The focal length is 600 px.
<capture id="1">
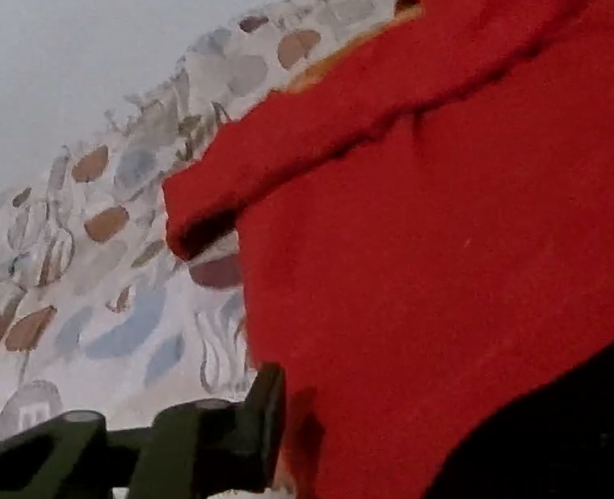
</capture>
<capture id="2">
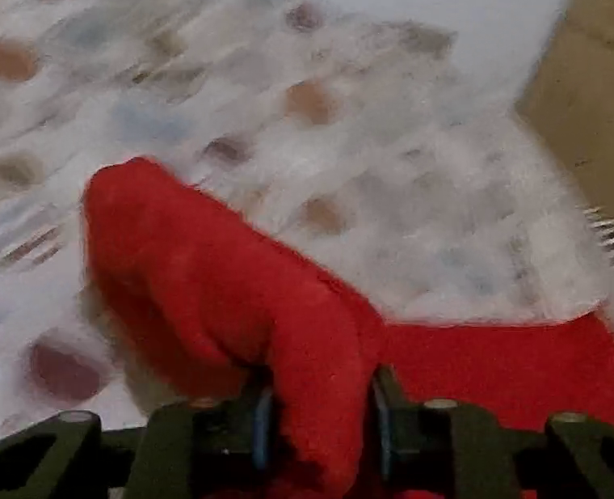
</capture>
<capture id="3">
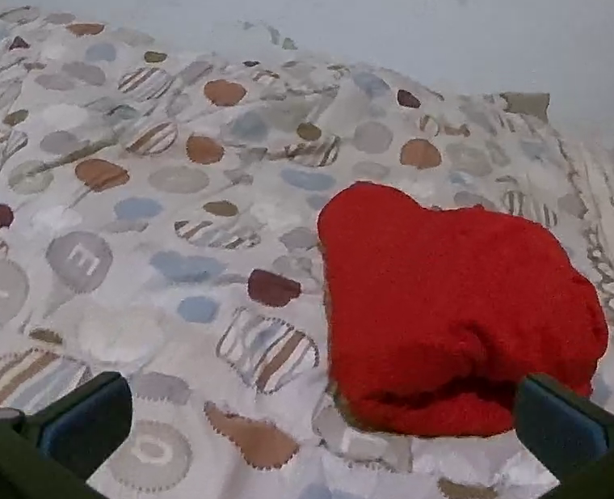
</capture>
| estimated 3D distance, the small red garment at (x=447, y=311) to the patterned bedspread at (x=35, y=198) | 18 inches. |
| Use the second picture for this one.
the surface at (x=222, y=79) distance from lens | 23 inches. |
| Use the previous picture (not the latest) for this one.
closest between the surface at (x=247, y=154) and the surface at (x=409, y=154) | The surface at (x=247, y=154). |
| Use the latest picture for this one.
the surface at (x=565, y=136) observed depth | 39 inches. |
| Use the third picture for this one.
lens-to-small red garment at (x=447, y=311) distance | 14 inches. |
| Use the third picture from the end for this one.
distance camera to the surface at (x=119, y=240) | 23 inches. |
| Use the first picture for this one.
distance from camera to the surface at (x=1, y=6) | 56 inches. |
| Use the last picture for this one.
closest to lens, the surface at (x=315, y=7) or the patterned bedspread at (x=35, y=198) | The patterned bedspread at (x=35, y=198). |
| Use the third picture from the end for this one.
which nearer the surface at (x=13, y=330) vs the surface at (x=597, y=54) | The surface at (x=597, y=54). |
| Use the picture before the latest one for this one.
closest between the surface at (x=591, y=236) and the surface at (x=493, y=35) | The surface at (x=591, y=236). |
